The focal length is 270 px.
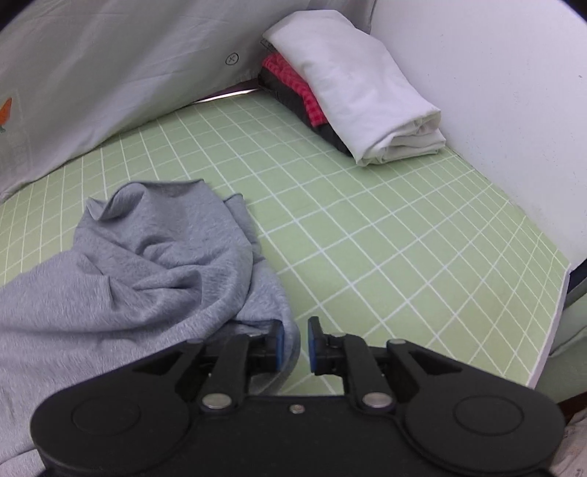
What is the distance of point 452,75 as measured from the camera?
37.4 centimetres

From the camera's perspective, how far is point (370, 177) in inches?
14.06

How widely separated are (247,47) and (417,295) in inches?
19.69

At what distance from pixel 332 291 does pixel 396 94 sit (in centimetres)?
34.1

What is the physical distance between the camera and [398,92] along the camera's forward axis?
0.374m

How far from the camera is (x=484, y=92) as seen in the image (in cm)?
33.9

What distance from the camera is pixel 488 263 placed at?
297 millimetres

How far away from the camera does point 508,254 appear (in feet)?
1.027

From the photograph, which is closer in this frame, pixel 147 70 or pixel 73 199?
pixel 73 199

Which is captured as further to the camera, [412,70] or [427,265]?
[412,70]

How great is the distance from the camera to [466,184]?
0.397m

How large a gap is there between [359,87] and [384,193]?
6.18 inches

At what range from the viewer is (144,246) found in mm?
214

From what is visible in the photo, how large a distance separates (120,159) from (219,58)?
0.793 feet

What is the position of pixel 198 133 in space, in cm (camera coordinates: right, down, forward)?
(-16.1, -19.3, 38.2)

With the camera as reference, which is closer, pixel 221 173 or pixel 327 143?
pixel 221 173

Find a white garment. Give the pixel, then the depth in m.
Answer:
(359,84), 0.326 m

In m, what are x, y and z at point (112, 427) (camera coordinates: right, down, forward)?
(-0.039, 0.036, 0.038)
